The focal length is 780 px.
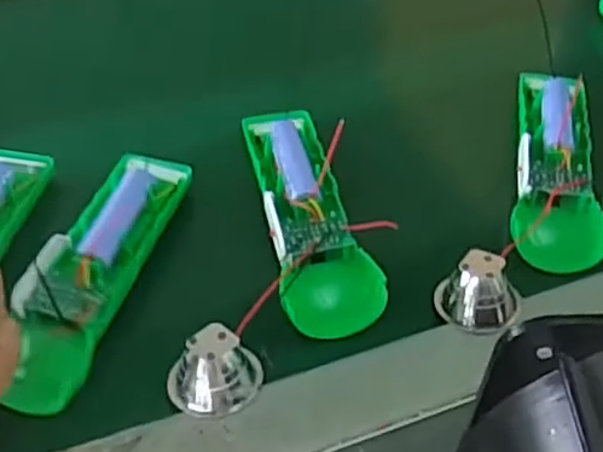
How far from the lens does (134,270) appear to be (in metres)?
0.39

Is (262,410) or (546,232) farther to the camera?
(546,232)

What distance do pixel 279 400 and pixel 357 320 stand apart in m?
0.05

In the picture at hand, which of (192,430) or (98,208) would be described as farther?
(98,208)

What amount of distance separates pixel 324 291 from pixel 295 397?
0.184ft

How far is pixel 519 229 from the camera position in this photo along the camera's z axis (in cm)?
39.7

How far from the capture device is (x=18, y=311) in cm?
36.3

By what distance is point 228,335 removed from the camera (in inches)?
14.00

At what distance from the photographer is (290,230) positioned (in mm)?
396

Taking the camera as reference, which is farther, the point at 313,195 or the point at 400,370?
the point at 313,195

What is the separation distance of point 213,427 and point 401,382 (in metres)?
0.09

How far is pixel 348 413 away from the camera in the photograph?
0.35 metres

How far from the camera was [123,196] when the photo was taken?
40.7 centimetres

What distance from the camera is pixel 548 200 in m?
0.40

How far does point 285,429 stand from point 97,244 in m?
0.13

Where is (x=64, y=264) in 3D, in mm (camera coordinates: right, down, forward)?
(-116, 19, 387)

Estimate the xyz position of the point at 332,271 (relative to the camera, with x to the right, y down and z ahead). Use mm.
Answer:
(16, 23, 395)

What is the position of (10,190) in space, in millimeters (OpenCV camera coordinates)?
(-155, -19, 420)

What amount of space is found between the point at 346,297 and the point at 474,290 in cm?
6.3

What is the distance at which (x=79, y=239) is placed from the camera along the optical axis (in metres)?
0.40
